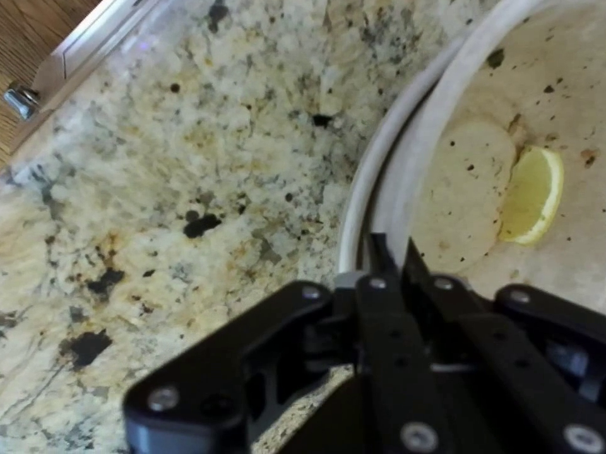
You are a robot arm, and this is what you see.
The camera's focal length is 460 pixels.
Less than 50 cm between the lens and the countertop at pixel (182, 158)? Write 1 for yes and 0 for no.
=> 1
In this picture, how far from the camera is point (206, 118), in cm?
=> 20.2 cm
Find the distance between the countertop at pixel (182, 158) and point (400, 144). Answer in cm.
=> 9.6 cm
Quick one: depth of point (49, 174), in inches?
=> 7.3 in
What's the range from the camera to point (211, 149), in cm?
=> 20.8 cm
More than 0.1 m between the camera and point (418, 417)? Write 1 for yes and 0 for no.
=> 0
